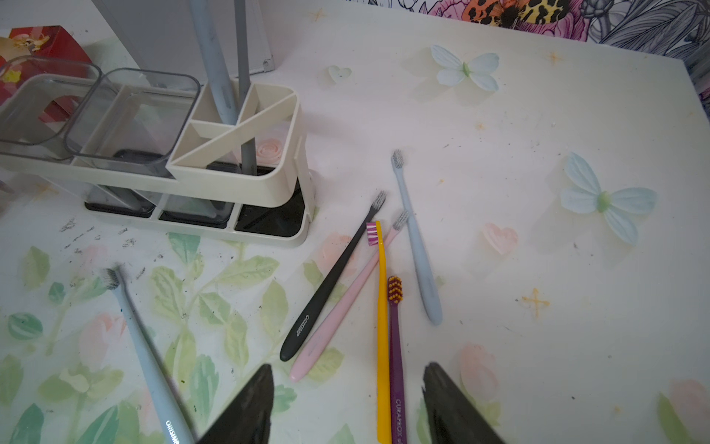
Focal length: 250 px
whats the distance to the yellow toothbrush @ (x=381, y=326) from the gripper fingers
The yellow toothbrush @ (x=381, y=326) sits 13.5 cm from the gripper's fingertips.
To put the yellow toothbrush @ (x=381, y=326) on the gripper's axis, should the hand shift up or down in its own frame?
To aim directly at the yellow toothbrush @ (x=381, y=326), the end effector must shift, in its own frame, down.
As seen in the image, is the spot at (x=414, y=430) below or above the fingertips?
In the image, the spot at (x=414, y=430) is below the fingertips.
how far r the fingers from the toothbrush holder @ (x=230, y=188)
The toothbrush holder @ (x=230, y=188) is located 13.3 cm from the end effector's fingertips.
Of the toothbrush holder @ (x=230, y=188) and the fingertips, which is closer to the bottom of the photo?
The fingertips are closer to the bottom edge than the toothbrush holder @ (x=230, y=188).
